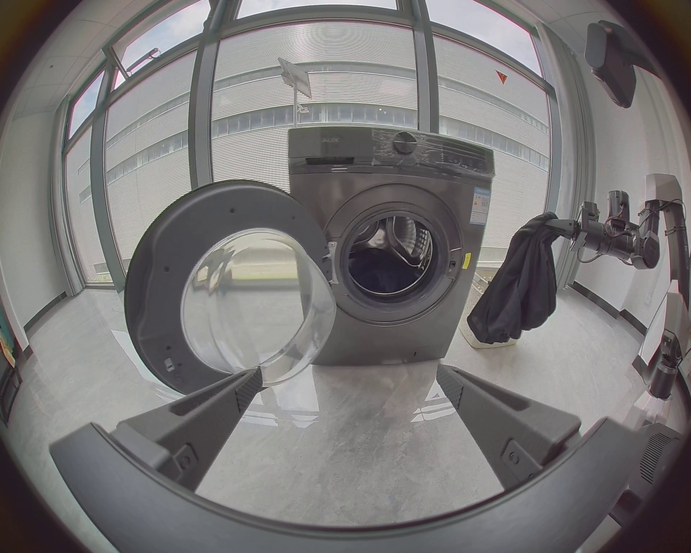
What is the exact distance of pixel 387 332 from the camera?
2.126 feet

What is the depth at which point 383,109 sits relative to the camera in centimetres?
90.1

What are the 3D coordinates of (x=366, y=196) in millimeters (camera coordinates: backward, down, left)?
(-462, -208, -54)

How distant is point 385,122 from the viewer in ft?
3.08

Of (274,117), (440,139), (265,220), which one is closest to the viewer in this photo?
(265,220)

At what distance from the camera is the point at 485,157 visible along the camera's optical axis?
0.40 metres

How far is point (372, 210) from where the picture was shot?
18.93 inches

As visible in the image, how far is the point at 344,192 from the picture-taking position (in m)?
0.45

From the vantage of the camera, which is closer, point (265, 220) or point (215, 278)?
point (215, 278)

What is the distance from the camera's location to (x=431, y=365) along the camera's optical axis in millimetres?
727

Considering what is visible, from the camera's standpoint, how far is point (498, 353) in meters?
0.73

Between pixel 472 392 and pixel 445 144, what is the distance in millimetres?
557

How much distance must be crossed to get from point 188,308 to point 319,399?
56.6 cm

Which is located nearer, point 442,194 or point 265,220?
point 265,220

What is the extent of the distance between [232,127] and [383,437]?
1788mm

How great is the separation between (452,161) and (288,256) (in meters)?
0.48

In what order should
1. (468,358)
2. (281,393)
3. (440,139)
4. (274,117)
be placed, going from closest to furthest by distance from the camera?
(440,139) < (281,393) < (468,358) < (274,117)

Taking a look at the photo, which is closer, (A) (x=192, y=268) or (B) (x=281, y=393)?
(A) (x=192, y=268)

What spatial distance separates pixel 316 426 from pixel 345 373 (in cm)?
24.2

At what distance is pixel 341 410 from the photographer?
0.56 m

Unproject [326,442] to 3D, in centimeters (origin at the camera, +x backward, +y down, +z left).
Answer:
(-45.8, 51.5, 5.8)

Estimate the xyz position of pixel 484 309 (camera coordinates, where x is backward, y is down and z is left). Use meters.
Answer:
(-0.394, 0.081, -0.344)

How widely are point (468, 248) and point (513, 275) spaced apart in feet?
0.73
